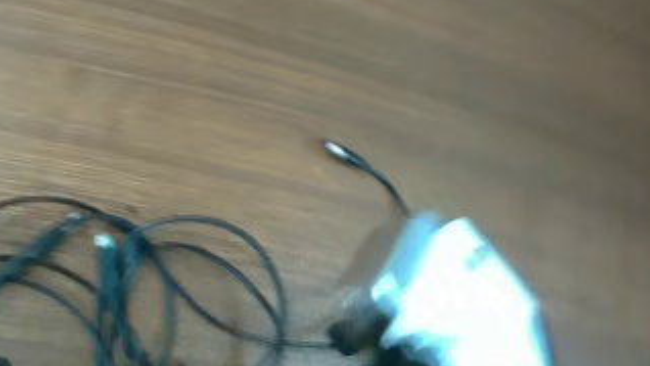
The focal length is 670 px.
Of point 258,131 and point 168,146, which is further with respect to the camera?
point 258,131

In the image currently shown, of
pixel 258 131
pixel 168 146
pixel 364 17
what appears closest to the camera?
pixel 168 146

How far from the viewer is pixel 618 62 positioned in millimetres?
659

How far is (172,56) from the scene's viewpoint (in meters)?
0.43

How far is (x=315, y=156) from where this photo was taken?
47.4cm

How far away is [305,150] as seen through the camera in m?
0.47

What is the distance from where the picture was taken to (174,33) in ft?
1.44

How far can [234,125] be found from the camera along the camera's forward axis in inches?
17.58

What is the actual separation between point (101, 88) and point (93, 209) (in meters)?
0.08

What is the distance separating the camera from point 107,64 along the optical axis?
41.0 cm

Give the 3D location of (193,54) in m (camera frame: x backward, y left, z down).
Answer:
(-0.442, 0.090, -0.088)

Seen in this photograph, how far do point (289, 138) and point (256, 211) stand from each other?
6.0 cm

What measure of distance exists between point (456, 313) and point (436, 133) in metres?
0.33

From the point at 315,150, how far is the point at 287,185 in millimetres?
36

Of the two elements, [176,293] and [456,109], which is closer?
[176,293]

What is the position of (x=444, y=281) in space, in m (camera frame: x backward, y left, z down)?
(-0.214, -0.036, 0.030)

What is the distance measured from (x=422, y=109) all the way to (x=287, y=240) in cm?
16.0

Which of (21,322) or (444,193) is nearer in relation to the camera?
(21,322)

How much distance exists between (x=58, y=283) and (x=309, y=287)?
0.17m

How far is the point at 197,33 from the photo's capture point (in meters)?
0.45

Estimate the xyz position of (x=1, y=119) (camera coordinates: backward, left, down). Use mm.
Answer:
(-369, 192, -38)

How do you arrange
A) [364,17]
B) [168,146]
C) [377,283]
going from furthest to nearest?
[364,17], [168,146], [377,283]

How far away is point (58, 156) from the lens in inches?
15.05
